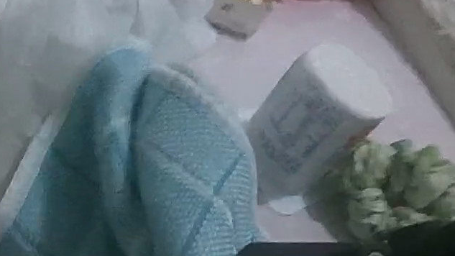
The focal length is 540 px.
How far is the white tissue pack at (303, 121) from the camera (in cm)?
23.7
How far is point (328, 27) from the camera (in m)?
0.38
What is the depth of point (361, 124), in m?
0.22
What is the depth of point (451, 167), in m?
0.27
